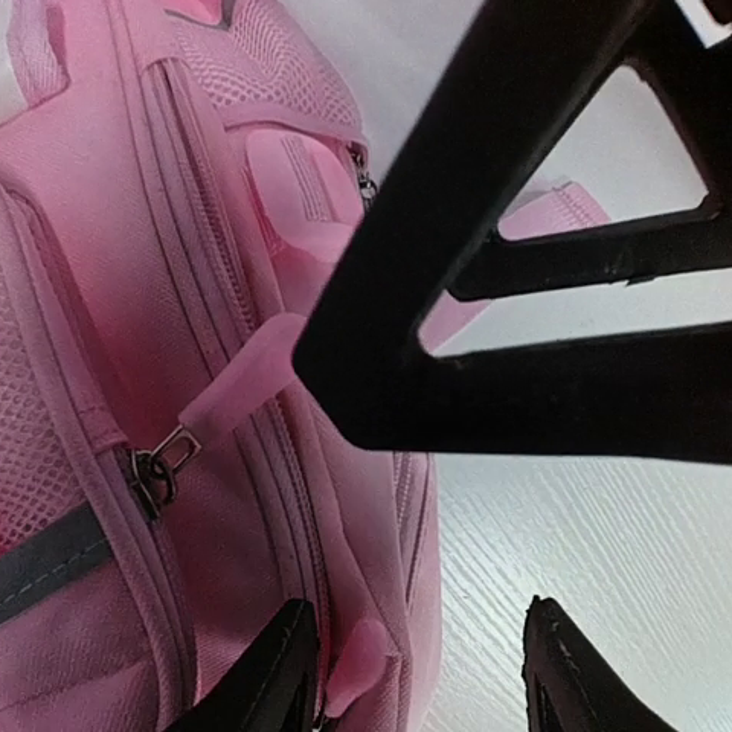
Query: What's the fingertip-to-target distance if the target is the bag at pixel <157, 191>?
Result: 4.1 inches
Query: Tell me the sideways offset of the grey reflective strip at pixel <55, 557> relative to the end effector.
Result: 2.5 inches left
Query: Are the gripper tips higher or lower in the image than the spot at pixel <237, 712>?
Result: Higher
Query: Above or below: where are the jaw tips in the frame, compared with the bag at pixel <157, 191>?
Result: Below
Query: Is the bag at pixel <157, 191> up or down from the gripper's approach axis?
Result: Up
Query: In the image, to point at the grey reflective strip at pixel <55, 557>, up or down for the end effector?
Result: Up
